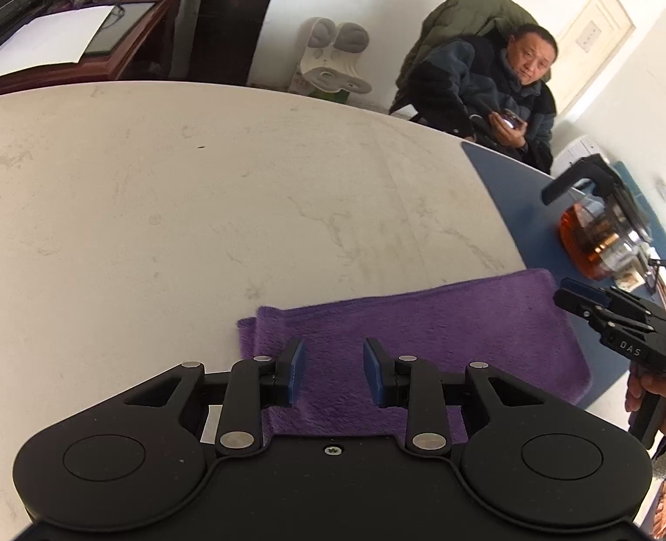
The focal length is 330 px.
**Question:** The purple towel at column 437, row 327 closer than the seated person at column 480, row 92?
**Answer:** yes

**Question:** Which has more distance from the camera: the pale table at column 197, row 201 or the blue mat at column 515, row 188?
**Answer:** Of the blue mat at column 515, row 188 and the pale table at column 197, row 201, the one sitting further away is the blue mat.

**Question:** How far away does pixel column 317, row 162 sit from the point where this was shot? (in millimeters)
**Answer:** From where the picture was taken, pixel column 317, row 162 is about 269 millimeters away.

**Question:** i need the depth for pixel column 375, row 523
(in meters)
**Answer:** Along the camera's viewing axis, pixel column 375, row 523 is 0.041 meters out.

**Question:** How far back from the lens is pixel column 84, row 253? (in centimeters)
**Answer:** Along the camera's viewing axis, pixel column 84, row 253 is 15.7 centimeters out.

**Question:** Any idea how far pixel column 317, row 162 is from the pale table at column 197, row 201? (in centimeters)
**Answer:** Between pixel column 317, row 162 and the pale table at column 197, row 201, the distance is 11.0 centimeters.

